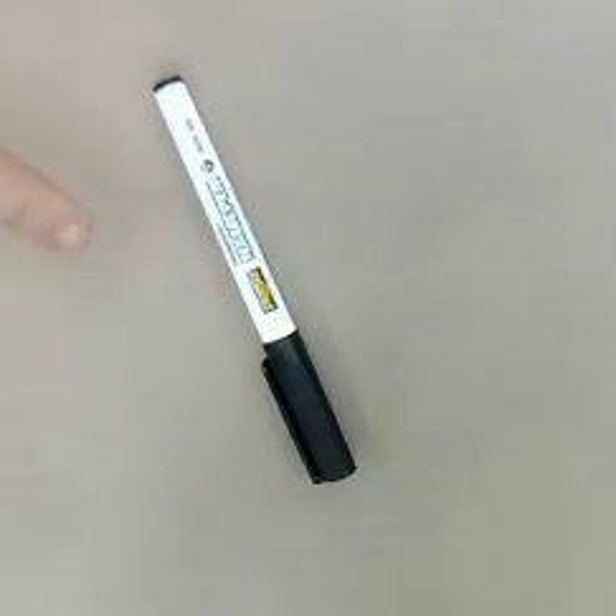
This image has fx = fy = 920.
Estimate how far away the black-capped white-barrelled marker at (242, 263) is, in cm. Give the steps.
True size ~ 13.7 cm
Opposite edges: (163, 81), (336, 479)
Size in pixels = sqrt((336 - 163)**2 + (479 - 81)**2) = 434 px
Depth = focal length * true size / size in pixels = 920 * 13.7 / 434 = 29.0 cm
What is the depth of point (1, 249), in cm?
29.1
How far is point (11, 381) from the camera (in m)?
0.306
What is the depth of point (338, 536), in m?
0.312
